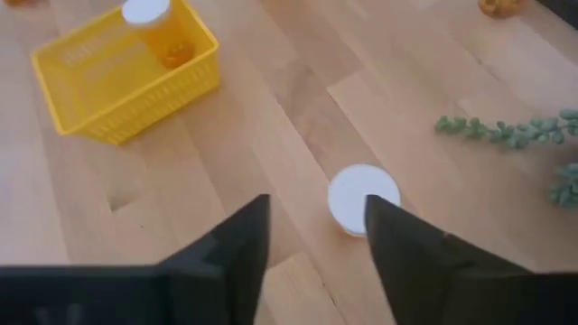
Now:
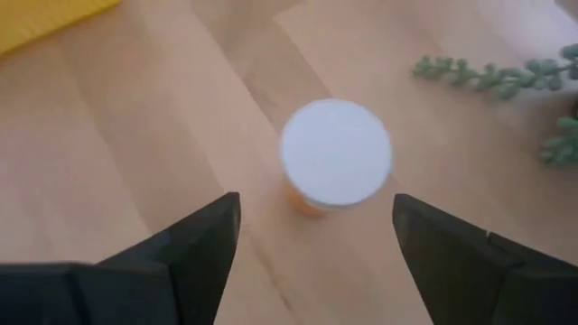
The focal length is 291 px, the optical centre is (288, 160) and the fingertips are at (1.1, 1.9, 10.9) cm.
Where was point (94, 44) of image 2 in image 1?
[203, 115]
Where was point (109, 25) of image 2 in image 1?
[213, 100]
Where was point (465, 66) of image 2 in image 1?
[478, 123]
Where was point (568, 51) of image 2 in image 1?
[565, 114]
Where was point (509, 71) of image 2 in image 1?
[517, 127]
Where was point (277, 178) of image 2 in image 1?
[325, 210]
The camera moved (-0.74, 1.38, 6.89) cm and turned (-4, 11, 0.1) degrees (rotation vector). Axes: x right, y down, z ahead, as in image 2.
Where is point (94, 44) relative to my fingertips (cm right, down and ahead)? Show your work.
In image 1: (203, 115)
Lens distortion: small
With the camera's turn undone = (203, 115) rotated by (4, -11, -0.1) degrees = (136, 90)
Shift in y = 90 - 44 = 46 px
Pixels from centre = 90 - 160 = -70 px
Depth = (focal length × move down - pixels from centre × move ahead) / shift = (291 × 1.38 - (-70) × 6.89) / 46 = (401.58 - (-482.3)) / 46 = 883.88 / 46 = 19.2 cm
Right of the camera ≈ -13.0 cm
Down from the camera ≈ -7.8 cm
Offset = (right, down, depth) - fingertips = (-13.0, -7.8, 19.2) - (1.1, 1.9, 10.9) = (-14.1, -9.7, 8.3) cm
If I closed now, would that point be between the fingertips? no
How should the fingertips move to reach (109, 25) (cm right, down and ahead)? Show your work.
In image 1: (213, 100)
Lens distortion: small
With the camera's turn undone = (213, 100) rotated by (4, -11, -0.1) degrees = (147, 73)
Shift in y = 73 - 25 = 48 px
Pixels from centre = 73 - 160 = -87 px
Depth = (focal length × move down - pixels from centre × move ahead) / shift = (291 × 1.38 - (-87) × 6.89) / 48 = (401.58 - (-599.43)) / 48 = 1001.01 / 48 = 20.9 cm
Right of the camera ≈ -13.1 cm
Down from the camera ≈ -9.8 cm
Offset = (right, down, depth) - fingertips = (-13.1, -9.8, 20.9) - (1.1, 1.9, 10.9) = (-14.2, -11.7, 10.0) cm
If I closed now, would that point be between the fingertips? no
